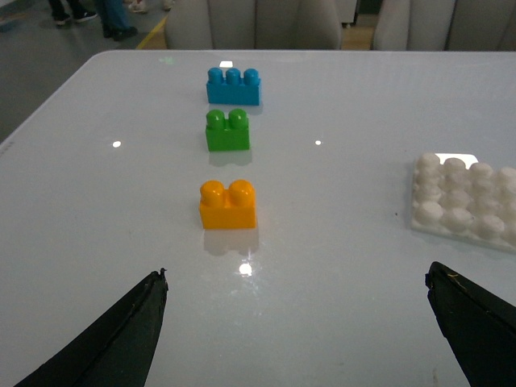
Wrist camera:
Operator: Hey, is the hand aimed at the block at x=228, y=209 to within about 5 cm?
a) Yes
b) No
Robot: b
Operator: tcp to the green brick along the approach axis, how far
a) 37.7 cm
b) 68.1 cm
Robot: a
Operator: The green brick sits on which side of the fingers, left or right?
a) right
b) left
Robot: b
Operator: How far forward, along the gripper's axis, is the block at x=228, y=209 from the tips of the jaws?
a) 22.8 cm
b) 32.4 cm
Robot: a
